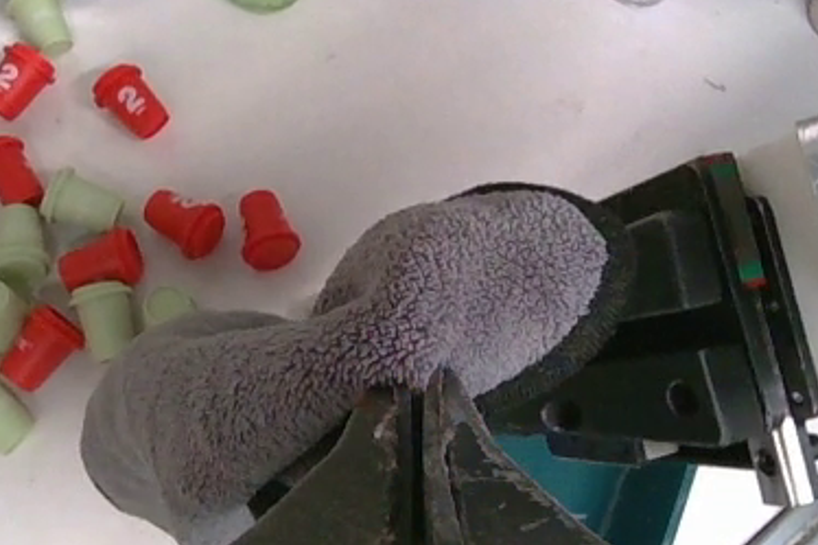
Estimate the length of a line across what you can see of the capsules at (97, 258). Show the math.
True span: about 4.8 cm
Opposite edges: (59, 261), (142, 256)
Span in pixels = sqrt((142 - 59)^2 + (261 - 256)^2) = 83 px
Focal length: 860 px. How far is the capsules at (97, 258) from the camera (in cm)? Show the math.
Distance from the camera = focal length * true span / span in pixels = 860 * 4.8 / 83 = 49.7 cm
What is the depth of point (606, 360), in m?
0.20
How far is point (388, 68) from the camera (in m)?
0.60
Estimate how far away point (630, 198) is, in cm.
21.2
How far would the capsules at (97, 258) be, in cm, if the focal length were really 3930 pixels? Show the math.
Distance from the camera = focal length * true span / span in pixels = 3930 * 4.8 / 83 = 227.3 cm
